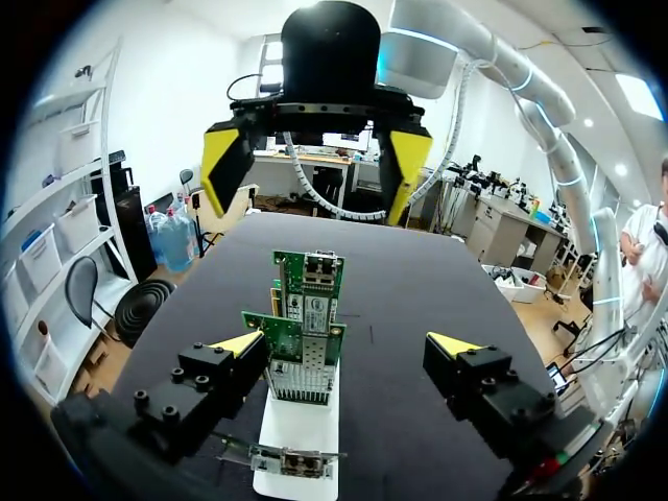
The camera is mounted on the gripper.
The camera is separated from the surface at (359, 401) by 21 centimeters.
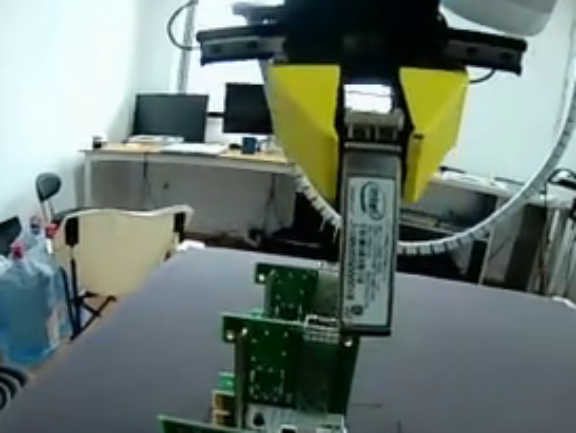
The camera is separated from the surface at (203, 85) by 335 centimeters.
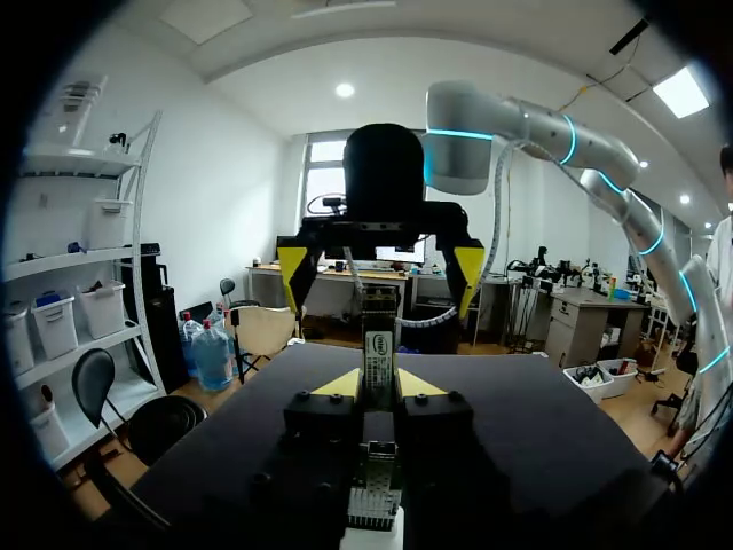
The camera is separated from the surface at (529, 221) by 251 centimeters.
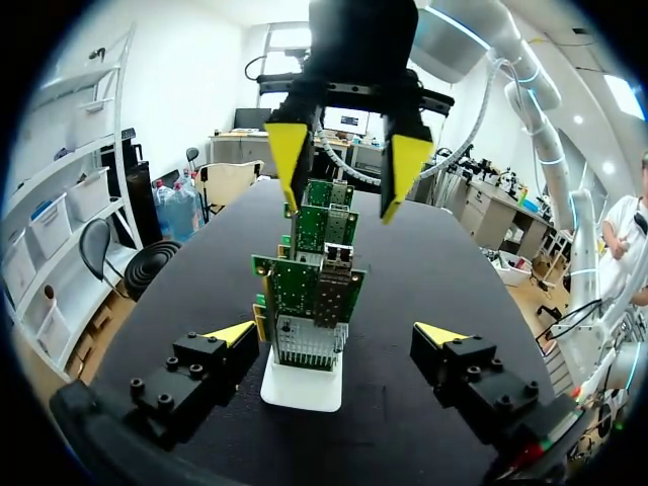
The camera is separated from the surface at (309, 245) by 20 centimeters.
